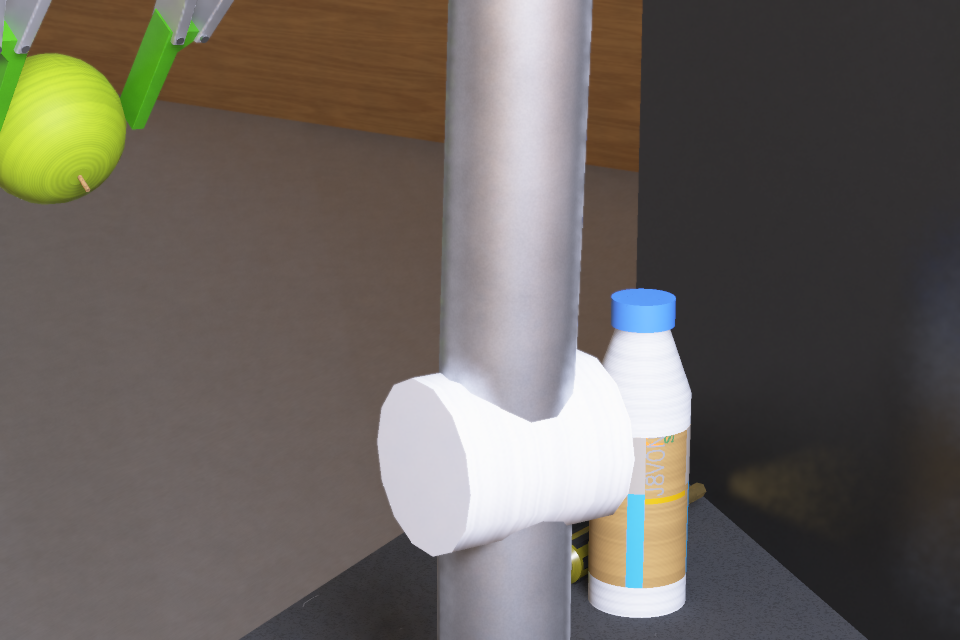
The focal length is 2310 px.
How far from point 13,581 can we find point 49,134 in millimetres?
2077

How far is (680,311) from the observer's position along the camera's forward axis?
1264 millimetres

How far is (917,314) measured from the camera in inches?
39.36

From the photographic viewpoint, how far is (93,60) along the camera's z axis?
6.645 metres

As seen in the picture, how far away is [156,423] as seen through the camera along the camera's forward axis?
3796 millimetres

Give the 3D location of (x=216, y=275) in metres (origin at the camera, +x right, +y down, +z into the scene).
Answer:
(-0.535, -0.090, 4.697)

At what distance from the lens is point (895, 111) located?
100.4cm

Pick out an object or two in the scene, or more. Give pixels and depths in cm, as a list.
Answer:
- bottle (658, 495): 108.0 cm

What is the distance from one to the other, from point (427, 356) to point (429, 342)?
88 millimetres

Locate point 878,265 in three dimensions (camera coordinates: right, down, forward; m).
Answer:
(0.178, -0.024, 1.032)

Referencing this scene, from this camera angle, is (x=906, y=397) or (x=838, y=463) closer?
(x=906, y=397)

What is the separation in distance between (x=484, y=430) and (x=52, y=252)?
13.615 feet

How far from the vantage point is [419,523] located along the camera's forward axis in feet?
2.808

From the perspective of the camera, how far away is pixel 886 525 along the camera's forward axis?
3.427 feet

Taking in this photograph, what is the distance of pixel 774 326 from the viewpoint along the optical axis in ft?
3.758

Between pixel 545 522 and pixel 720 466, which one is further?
pixel 720 466

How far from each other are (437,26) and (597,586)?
4877mm

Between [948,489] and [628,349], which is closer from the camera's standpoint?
[948,489]
